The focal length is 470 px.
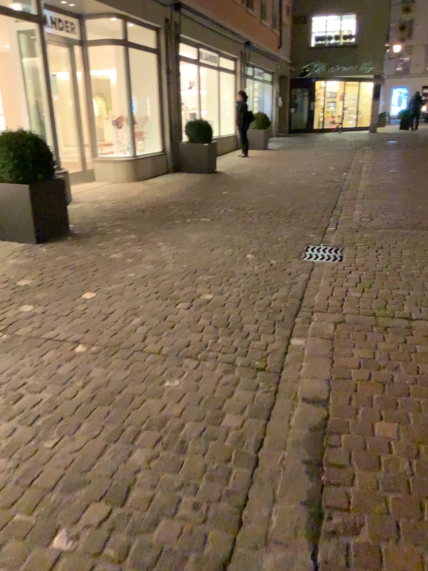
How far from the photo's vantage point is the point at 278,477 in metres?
1.77

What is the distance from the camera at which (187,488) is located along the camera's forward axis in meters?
1.72

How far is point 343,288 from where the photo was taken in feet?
11.8

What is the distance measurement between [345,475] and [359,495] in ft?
0.34

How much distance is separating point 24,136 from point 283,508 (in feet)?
14.1

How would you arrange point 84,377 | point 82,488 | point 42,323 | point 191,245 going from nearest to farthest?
point 82,488 → point 84,377 → point 42,323 → point 191,245

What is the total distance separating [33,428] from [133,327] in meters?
1.03

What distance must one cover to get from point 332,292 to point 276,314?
60 centimetres

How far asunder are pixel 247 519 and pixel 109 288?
2.33 metres

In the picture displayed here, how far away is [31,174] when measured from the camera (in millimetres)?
4621

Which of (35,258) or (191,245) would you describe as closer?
(35,258)

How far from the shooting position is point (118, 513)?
1.61 m

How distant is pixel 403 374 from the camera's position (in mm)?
2406

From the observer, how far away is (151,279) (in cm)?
380

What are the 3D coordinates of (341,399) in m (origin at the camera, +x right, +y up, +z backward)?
(0.61, -0.57, -2.24)

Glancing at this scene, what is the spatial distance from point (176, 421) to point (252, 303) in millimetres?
1416

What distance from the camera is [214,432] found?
6.59 feet

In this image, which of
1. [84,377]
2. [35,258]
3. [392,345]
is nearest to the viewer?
[84,377]

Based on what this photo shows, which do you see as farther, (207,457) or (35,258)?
(35,258)

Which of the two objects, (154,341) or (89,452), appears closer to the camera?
(89,452)

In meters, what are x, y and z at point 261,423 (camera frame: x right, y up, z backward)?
(0.21, -0.63, -2.07)

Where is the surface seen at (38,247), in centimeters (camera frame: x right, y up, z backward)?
(-169, 31, -457)

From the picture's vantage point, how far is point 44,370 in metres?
2.48
